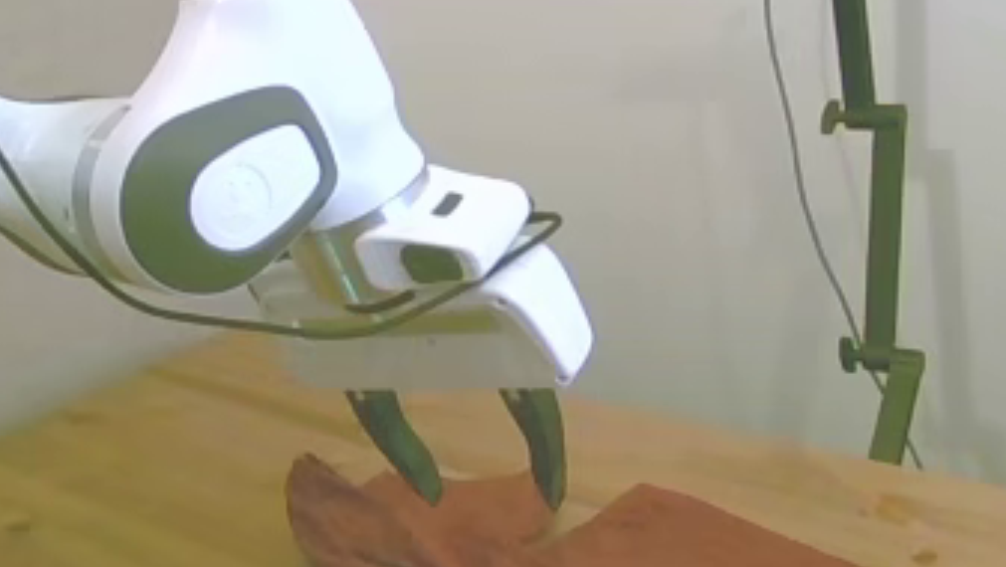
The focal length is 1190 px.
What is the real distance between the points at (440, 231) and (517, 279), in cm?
4.5
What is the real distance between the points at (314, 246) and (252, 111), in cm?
10.0
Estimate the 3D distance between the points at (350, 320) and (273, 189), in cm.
15.1
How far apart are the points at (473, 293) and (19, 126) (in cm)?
24.1
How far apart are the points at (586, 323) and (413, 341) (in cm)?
9.5
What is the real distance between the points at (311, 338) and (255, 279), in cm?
5.2
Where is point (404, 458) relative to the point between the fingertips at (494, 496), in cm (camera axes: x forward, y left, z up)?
0.3, 5.4, 2.2
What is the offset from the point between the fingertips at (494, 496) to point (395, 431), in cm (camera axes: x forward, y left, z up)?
-0.6, 5.9, 4.0
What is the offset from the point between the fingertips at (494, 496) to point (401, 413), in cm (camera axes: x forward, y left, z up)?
0.0, 5.5, 5.0
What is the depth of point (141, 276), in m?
0.535
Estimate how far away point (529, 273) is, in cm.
59.1
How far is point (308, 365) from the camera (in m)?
0.698
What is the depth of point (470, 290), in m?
0.593
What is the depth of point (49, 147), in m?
0.573
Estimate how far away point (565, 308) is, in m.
0.603
